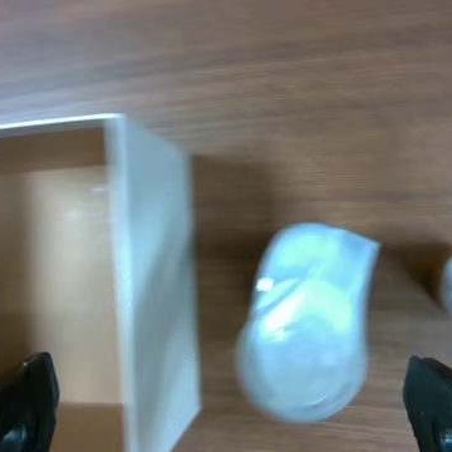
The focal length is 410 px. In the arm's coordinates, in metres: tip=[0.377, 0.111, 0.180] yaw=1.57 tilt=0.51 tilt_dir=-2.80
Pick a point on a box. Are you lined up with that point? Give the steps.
Box: at (16, 226)
Spot straight below the gripper: (293, 289)
Error right in the picture ≈ -0.217 m
Error up in the picture ≈ 0.044 m
Picture right, in the arm's axes = (cos(yaw), sin(yaw)) = (cos(1.57), sin(1.57)) = (0.001, 1.000)
Picture up, in the arm's axes = (-sin(yaw), cos(yaw)) = (-1.000, 0.001)
Move = error right · picture right + error up · picture up = -0.217 · (0.001, 1.000) + 0.044 · (-1.000, 0.001) = (-0.044, -0.217) m
Target = tip + move = (0.377, 0.111) + (-0.044, -0.217) = (0.333, -0.106) m
Distance to move = √((-0.044)² + (-0.217)²) = 0.221 m
Lined up (within 0.02 m)? 0.221 ≥ 0.02, so no
